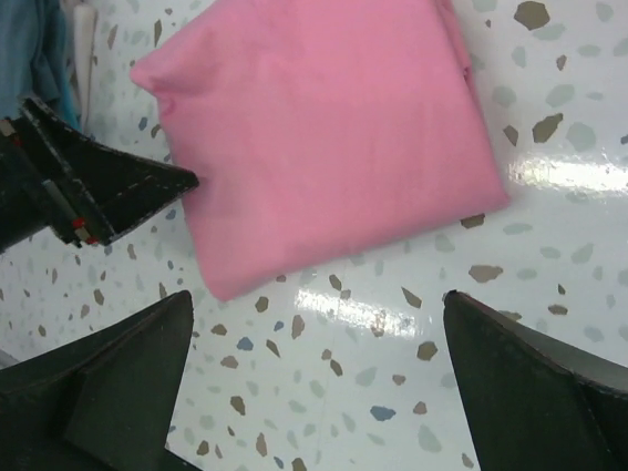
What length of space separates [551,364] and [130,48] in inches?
19.80

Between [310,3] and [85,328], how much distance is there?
429 millimetres

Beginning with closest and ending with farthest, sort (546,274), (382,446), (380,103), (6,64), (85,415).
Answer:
(85,415) → (546,274) → (380,103) → (382,446) → (6,64)

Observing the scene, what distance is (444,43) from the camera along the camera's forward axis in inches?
10.53

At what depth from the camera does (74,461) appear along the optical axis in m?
0.077

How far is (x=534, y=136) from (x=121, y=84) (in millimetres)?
412

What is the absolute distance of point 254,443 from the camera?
379 mm

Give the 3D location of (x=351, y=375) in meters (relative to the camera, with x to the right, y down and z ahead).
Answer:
(0.029, 0.107, 0.329)

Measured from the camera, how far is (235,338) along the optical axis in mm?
390

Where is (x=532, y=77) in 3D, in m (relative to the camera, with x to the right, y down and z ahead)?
(0.134, -0.097, 0.266)

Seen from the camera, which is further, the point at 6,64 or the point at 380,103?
the point at 6,64

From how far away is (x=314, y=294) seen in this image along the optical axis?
13.66 inches

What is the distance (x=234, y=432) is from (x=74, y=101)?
0.401 m

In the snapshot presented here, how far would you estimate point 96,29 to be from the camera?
493 mm

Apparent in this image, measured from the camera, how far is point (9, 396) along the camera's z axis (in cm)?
6.2

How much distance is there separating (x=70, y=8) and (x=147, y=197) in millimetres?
314

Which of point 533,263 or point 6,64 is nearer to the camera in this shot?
point 533,263

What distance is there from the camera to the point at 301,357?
0.353 m

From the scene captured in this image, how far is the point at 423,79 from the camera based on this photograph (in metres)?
0.273

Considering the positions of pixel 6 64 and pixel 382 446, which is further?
pixel 6 64

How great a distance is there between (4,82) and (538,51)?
477 mm

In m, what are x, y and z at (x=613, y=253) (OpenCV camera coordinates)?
(0.171, 0.010, 0.243)

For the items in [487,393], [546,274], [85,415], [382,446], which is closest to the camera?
[85,415]
